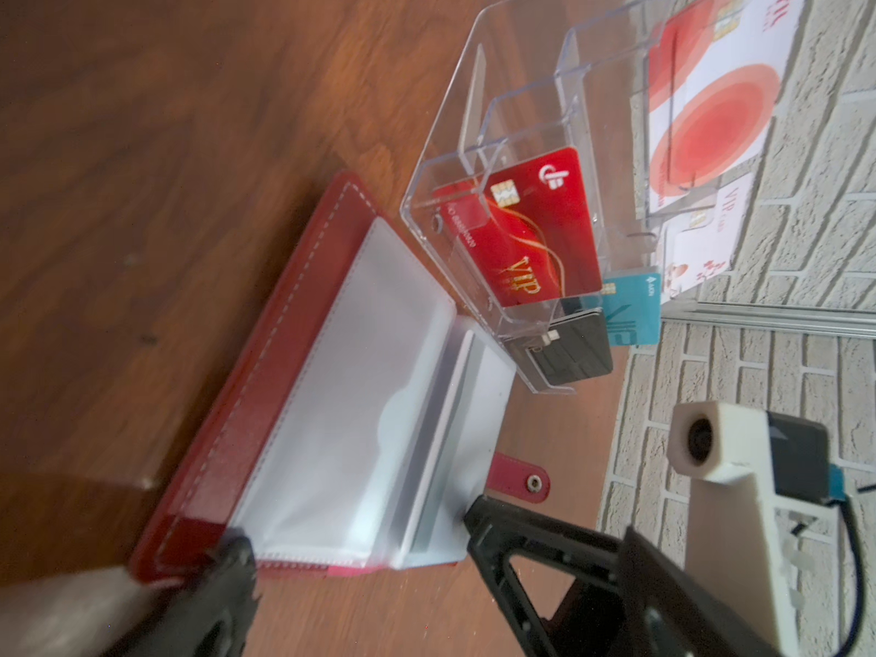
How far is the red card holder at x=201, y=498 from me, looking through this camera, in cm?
~8cm
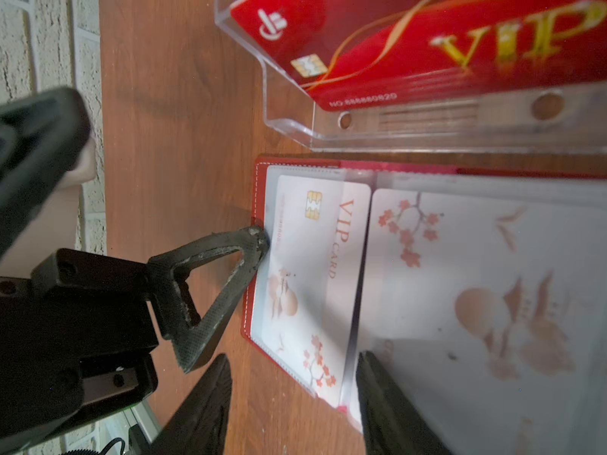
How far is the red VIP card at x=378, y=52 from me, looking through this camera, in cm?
~7cm
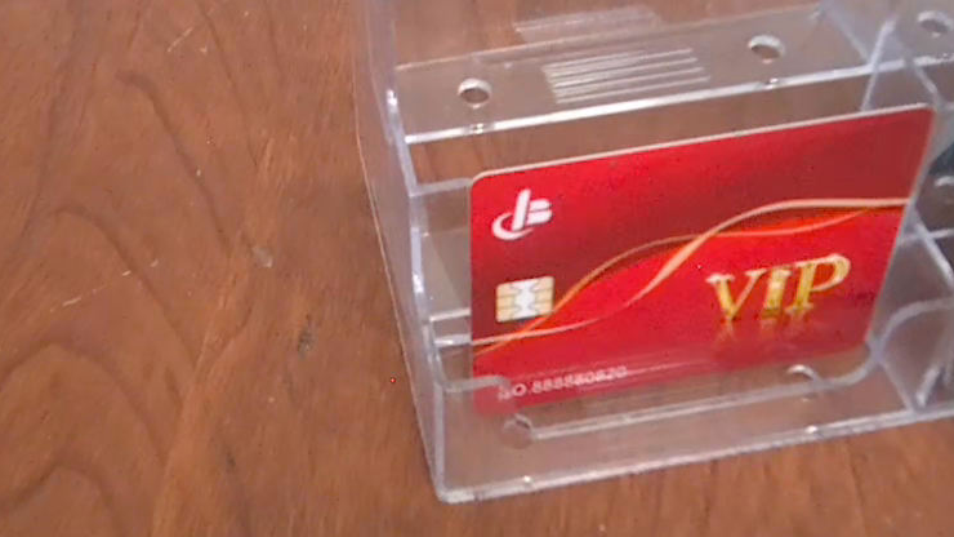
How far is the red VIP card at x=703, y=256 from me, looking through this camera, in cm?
~16cm
